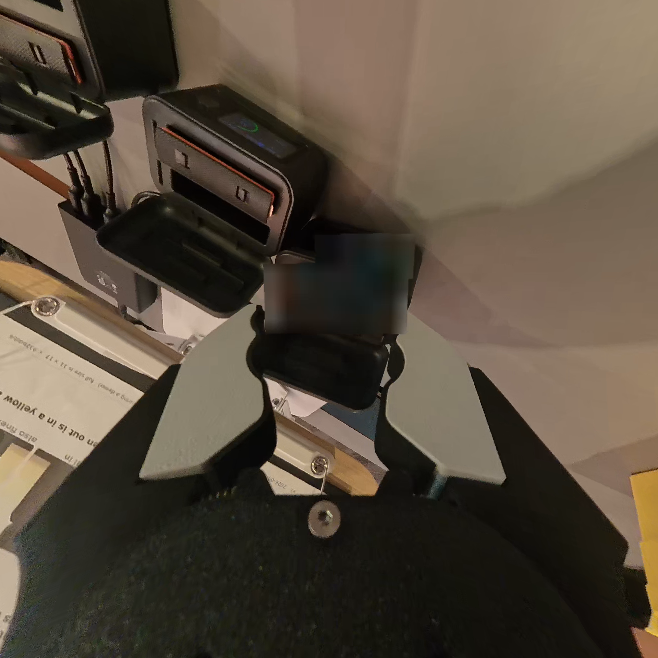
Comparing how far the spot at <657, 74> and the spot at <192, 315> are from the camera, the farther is the spot at <192, 315>.
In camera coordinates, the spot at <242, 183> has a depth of 120 mm.
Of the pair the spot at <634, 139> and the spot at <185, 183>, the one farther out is the spot at <185, 183>.
